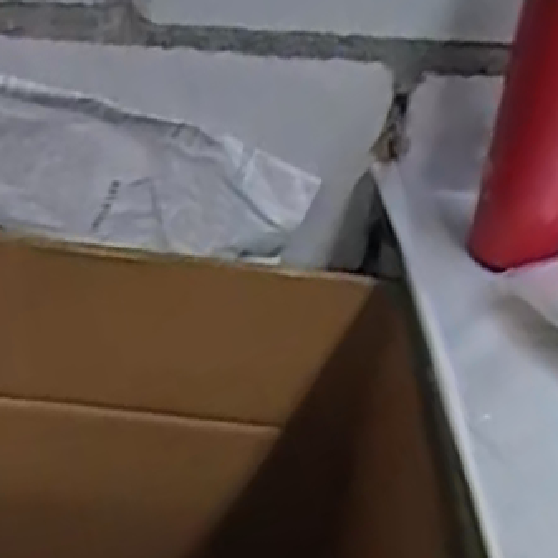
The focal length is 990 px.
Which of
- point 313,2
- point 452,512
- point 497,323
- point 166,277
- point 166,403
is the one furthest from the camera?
point 313,2

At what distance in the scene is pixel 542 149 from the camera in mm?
658

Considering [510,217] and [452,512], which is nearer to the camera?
[452,512]

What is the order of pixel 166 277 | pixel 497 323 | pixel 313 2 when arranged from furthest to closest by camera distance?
pixel 313 2 > pixel 166 277 > pixel 497 323

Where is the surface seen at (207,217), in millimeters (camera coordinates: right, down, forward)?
(-58, -50, 804)

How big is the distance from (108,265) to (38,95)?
0.131m

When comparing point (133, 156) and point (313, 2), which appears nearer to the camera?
point (133, 156)

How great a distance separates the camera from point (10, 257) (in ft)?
2.340

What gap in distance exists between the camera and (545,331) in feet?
2.086

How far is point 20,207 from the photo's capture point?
73.9cm

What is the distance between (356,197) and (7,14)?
0.307 meters

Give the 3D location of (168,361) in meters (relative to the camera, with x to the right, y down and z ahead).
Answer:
(-0.091, 0.068, 0.809)

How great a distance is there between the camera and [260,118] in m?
0.766

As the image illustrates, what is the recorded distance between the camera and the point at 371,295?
745 millimetres

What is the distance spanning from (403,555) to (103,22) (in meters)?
0.465

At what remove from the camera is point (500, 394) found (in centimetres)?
59.9

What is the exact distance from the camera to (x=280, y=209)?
2.613ft

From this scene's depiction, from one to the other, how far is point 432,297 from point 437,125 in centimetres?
16.6

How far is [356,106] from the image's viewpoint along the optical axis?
76.9 cm

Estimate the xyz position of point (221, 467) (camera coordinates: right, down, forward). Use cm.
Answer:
(-5.0, 16.2, 85.1)

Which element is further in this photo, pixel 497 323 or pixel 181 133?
pixel 181 133

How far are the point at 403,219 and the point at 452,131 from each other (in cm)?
7.9

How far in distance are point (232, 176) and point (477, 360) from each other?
265 mm
